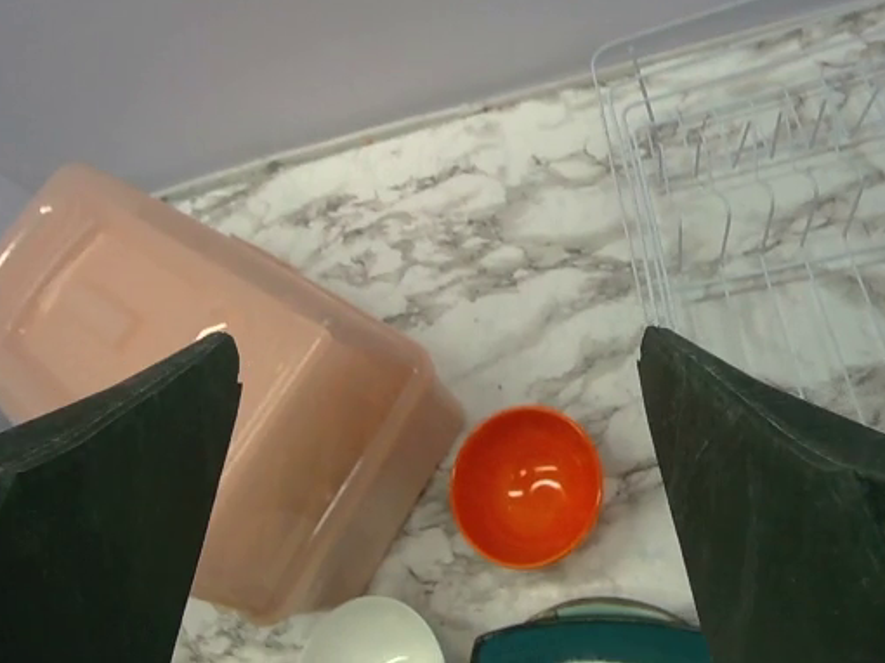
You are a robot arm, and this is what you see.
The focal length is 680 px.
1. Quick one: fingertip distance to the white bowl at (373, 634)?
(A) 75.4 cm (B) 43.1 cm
B
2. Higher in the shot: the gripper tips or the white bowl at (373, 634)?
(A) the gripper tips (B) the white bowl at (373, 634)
A
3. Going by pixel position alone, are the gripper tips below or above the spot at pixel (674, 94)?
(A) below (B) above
A
